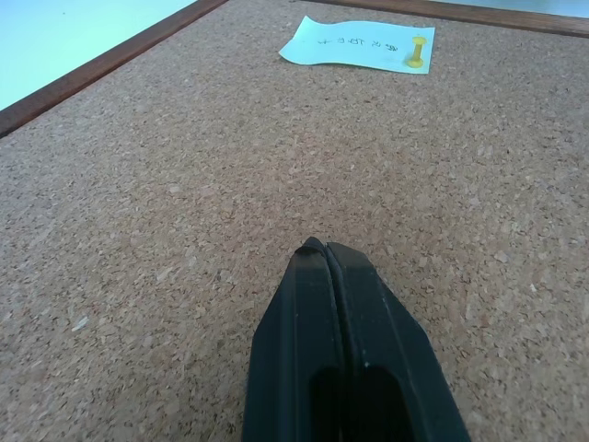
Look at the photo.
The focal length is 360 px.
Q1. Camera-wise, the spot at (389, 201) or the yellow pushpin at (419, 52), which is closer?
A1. the spot at (389, 201)

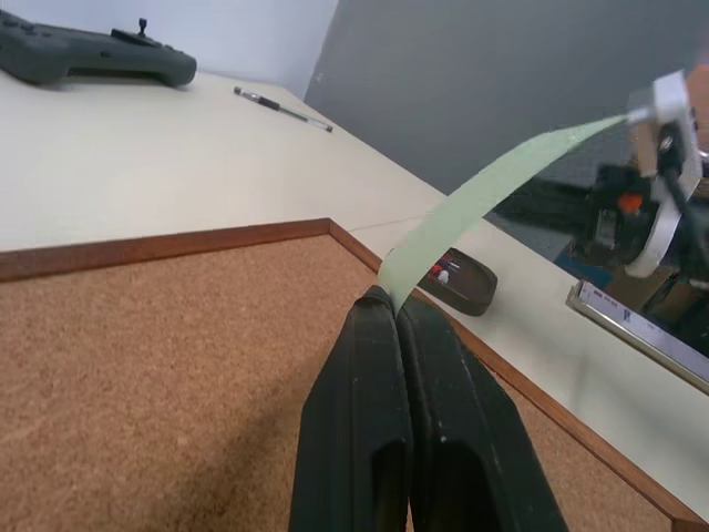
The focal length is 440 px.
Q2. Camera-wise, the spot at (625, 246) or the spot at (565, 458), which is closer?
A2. the spot at (565, 458)

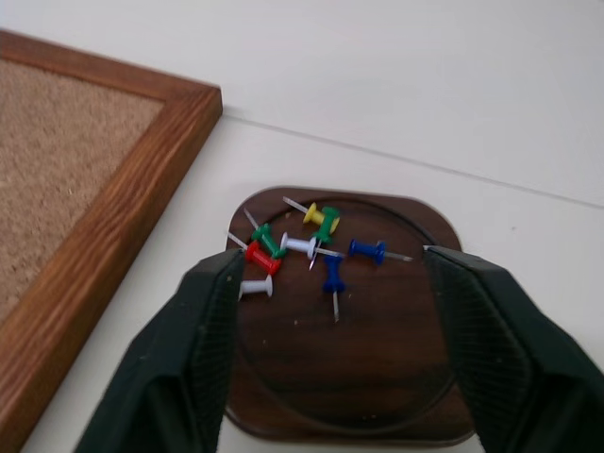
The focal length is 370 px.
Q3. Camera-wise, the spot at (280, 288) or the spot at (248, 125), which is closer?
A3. the spot at (280, 288)

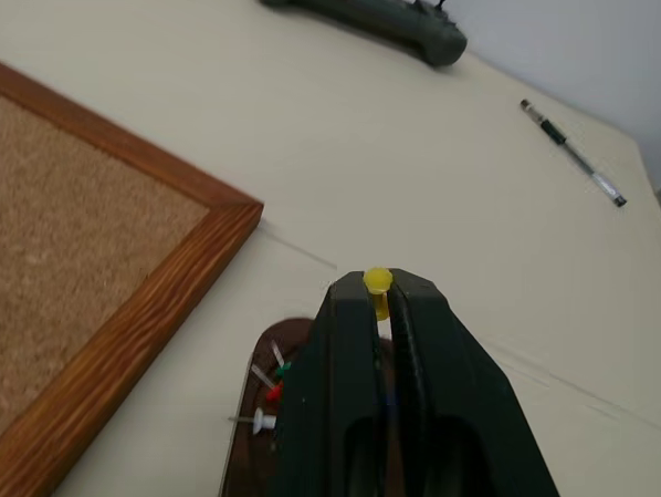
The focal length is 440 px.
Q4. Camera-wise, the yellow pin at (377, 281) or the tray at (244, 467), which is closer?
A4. the yellow pin

